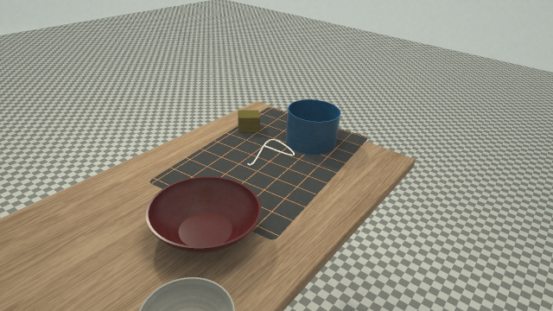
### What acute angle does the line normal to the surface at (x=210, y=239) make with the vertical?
0°

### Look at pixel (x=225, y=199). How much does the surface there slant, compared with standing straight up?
48°

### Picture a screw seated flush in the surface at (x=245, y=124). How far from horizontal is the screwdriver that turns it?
0°

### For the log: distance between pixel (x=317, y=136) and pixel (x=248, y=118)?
0.223m

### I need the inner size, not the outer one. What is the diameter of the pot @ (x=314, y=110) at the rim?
0.144m

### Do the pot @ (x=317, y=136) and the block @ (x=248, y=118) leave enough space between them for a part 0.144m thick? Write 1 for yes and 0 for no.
0

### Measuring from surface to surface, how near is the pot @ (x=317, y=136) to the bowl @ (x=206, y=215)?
0.287m

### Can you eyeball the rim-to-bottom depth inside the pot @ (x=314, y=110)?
0.100m

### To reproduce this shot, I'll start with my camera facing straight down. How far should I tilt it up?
59°

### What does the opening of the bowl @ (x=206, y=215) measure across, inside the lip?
0.217m

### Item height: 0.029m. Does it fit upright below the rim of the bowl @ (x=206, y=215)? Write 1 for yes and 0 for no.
1

